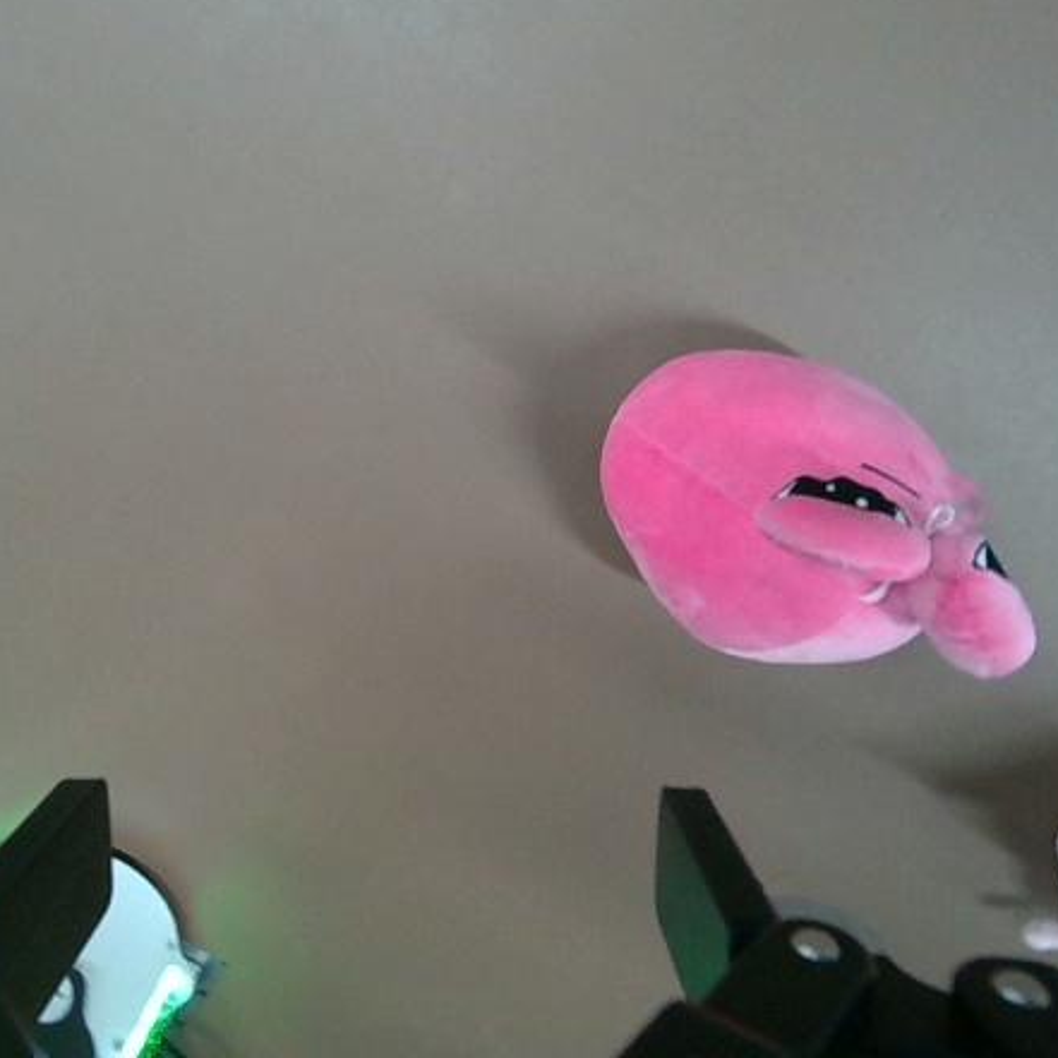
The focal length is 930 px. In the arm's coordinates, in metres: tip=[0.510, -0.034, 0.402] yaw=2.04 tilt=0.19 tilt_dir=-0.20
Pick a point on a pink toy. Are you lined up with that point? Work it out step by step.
Pink toy: pixel (785, 507)
Going straight down, the gripper lands at: (503, 444)
Gap right in the image ≈ 0.121 m
Gap up in the image ≈ 0.005 m (as if seen from straight overhead; perspective puts the point's pixel below the landing spot)
Image right, in the arm's axes = (cos(yaw), sin(yaw)) = (cos(2.04), sin(2.04)) = (-0.452, 0.892)
Image up, in the arm's axes = (-sin(yaw), cos(yaw)) = (-0.892, -0.452)
Move = gap right × image right + gap up × image up = 0.121 × (-0.452, 0.892) + 0.005 × (-0.892, -0.452) = (-0.059, 0.106) m
New position = tip + move = (0.510, -0.034) + (-0.059, 0.106) = (0.451, 0.072) m
Distance to move = √((-0.059)² + 0.106²) = 0.121 m
Lined up (within 0.02 m)? 0.121 ≥ 0.02, so no
